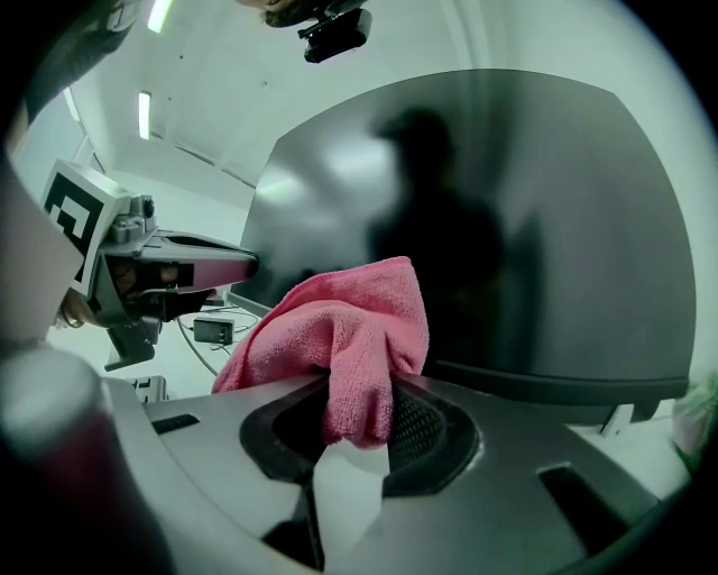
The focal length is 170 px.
Operator: how far away is the spot at x=230, y=210 from the camera in this shot
Tell me briefly.
Robot: Close to 11.1 ft.
